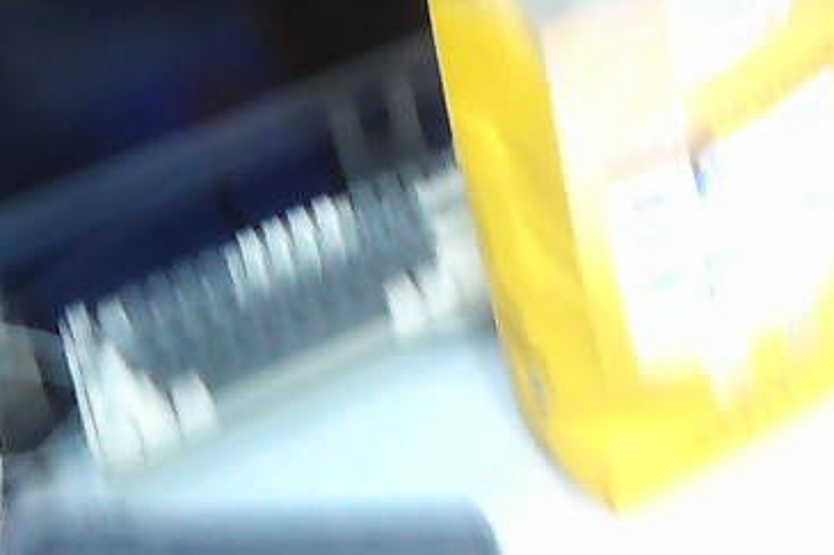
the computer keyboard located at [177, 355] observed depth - 65.2 centimetres
